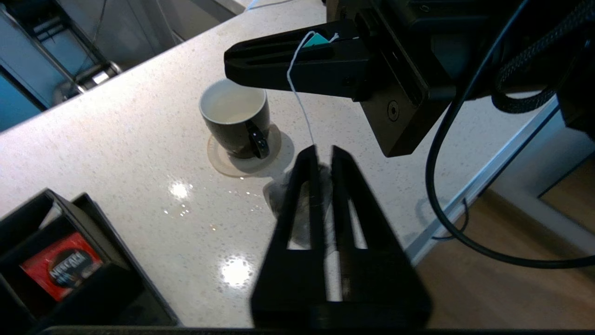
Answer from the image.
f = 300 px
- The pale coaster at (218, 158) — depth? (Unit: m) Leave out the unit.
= 0.465
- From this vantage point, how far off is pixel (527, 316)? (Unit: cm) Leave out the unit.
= 102.8
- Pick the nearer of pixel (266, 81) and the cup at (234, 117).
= pixel (266, 81)
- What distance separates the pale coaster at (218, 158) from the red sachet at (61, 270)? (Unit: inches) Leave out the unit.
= 9.2
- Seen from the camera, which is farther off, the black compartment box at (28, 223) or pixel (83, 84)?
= pixel (83, 84)
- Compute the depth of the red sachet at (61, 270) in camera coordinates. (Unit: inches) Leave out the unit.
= 13.3
